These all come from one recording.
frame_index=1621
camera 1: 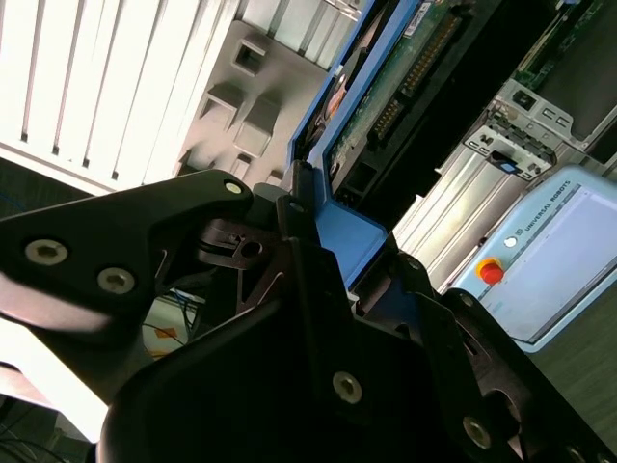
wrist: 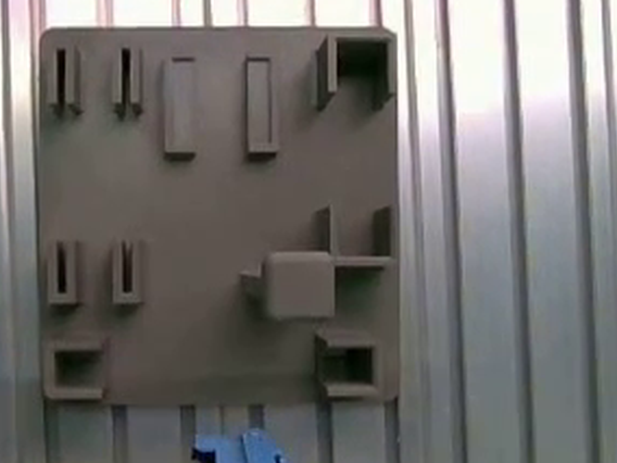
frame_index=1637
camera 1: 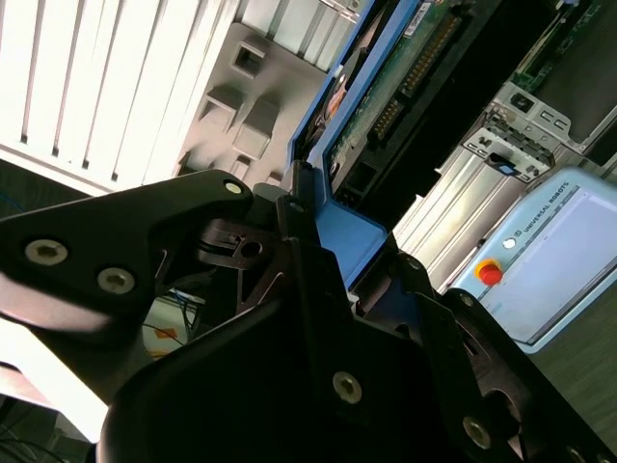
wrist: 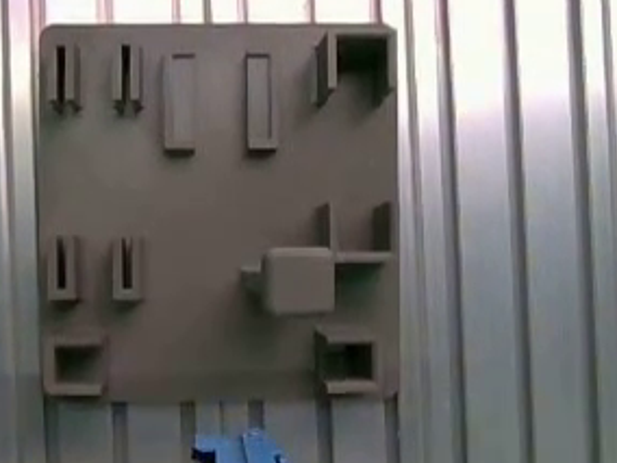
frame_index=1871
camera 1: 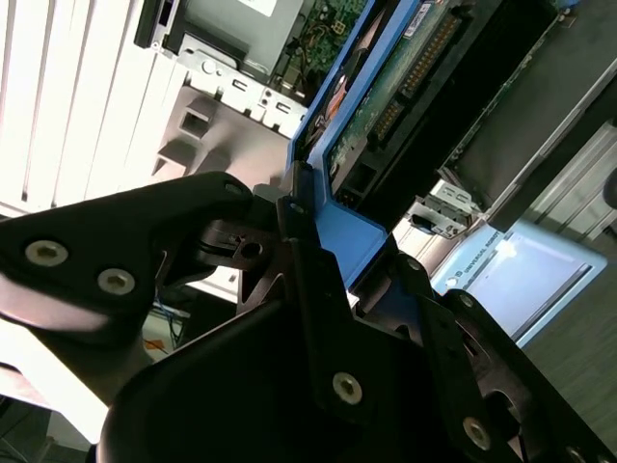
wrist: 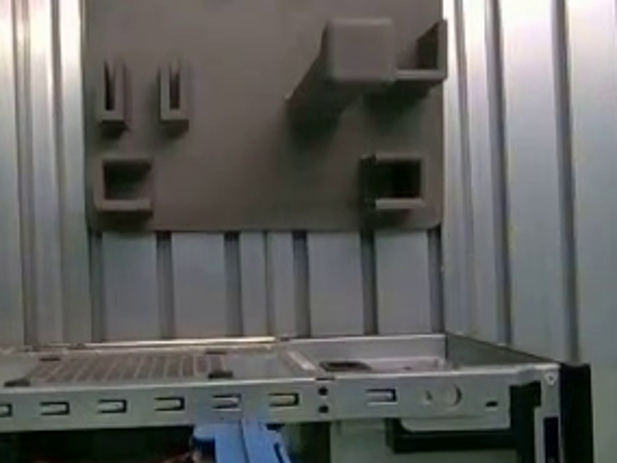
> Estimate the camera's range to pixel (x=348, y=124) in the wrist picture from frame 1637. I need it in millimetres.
506 mm
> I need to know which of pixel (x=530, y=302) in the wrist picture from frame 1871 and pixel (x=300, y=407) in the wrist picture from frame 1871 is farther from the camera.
Pixel (x=530, y=302) in the wrist picture from frame 1871
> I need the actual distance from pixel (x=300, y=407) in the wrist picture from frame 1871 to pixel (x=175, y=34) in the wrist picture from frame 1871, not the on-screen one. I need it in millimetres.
254 mm
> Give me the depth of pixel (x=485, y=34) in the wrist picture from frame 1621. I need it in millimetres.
531 mm
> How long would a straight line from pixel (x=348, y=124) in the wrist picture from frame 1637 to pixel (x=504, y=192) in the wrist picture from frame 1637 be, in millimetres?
103 mm
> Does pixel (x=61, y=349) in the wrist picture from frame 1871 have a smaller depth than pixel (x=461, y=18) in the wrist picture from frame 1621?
Yep
